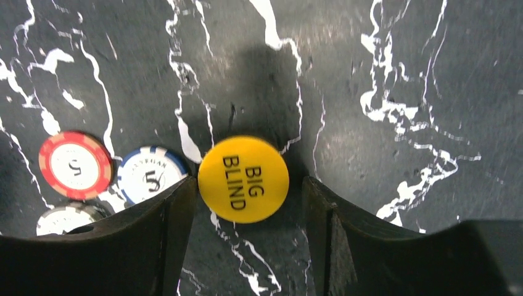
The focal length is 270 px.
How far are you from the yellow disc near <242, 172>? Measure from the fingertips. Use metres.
0.010 metres in a straight line.
